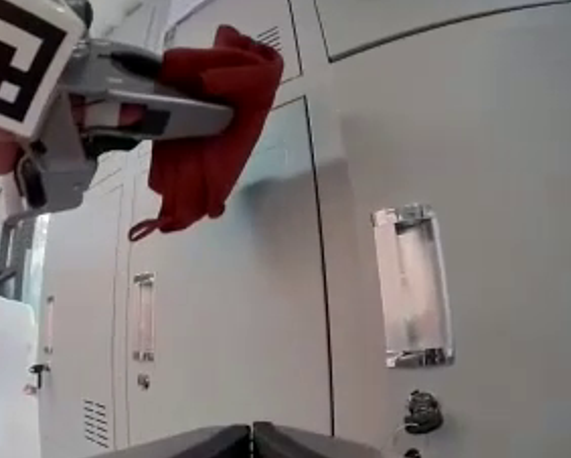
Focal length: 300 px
Along the viewing direction, how far away is the spot at (410, 159)? Tell me briefly.
Answer:
Around 0.228 meters.
Depth estimate for the spot at (239, 406), please. Tell me briefly.
Answer:
Its depth is about 0.240 meters.
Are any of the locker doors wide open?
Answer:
No, none of the locker doors in view is wide open.
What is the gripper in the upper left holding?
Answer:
A red cloth.
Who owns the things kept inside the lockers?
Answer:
The photo can't show who owns whatever is inside the lockers.
Would you say the label holder near (408, 284) is behind the spot at (217, 438), depth-wise, from the camera's view?
Answer:
Yes
Is the spot at (420, 193) further back in the scene than the spot at (120, 309)?
Answer:
No
